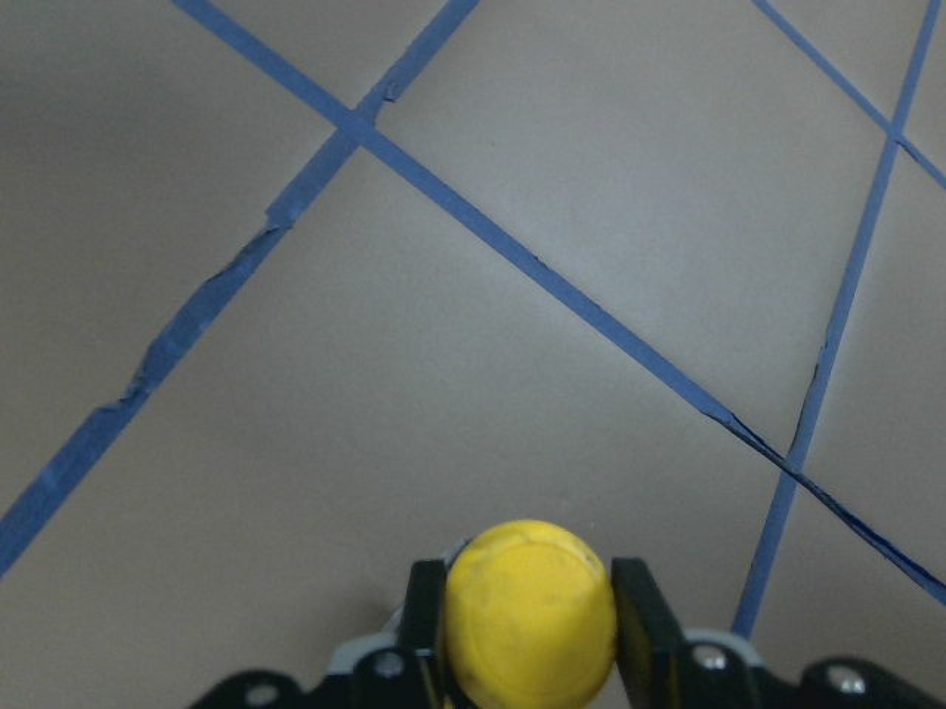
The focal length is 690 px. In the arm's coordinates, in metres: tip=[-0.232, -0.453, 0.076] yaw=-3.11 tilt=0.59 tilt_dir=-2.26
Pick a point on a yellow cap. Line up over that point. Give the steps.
Yellow cap: at (529, 621)
Where the gripper would land: (526, 601)
Gap right in the image ≈ -0.007 m
Gap up in the image ≈ -0.003 m
Image right, in the arm's axes = (cos(yaw), sin(yaw)) = (cos(-3.11), sin(-3.11)) = (-1.000, -0.032)
Image up, in the arm's axes = (-sin(yaw), cos(yaw)) = (0.032, -1.000)
Move = gap right × image right + gap up × image up = -0.007 × (-1.000, -0.032) + (-0.003) × (0.032, -1.000) = (0.007, 0.003) m
Target = tip + move = (-0.232, -0.453) + (0.007, 0.003) = (-0.225, -0.450) m
Length of the move = √(0.007² + 0.003²) = 0.008 m
Lined up to begin with (within 0.02 m)? 0.008 < 0.02, so yes
